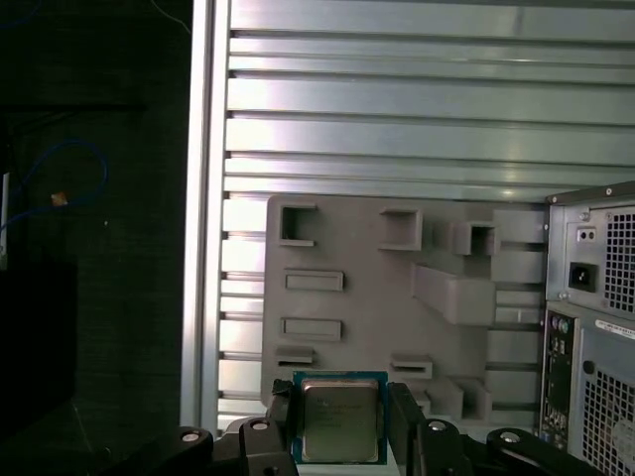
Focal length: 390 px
As for the cpu near x=339, y=421 and the spot at pixel x=456, y=378, the farther away is the spot at pixel x=456, y=378.
The depth at the grey pocketed tray near x=377, y=298 is 38 cm.
The spot at pixel x=391, y=54 and the grey pocketed tray near x=377, y=298 are 24 cm apart.
The spot at pixel x=391, y=54 lies at roughly 38 cm from the camera.
Along the optical axis, the spot at pixel x=141, y=439 lies beyond the spot at pixel x=594, y=366 by 94 cm.
From the look of it, the spot at pixel x=51, y=54 is 123 cm from the camera.
Of the spot at pixel x=488, y=275 and the spot at pixel x=55, y=210, the camera is farther from the spot at pixel x=55, y=210.
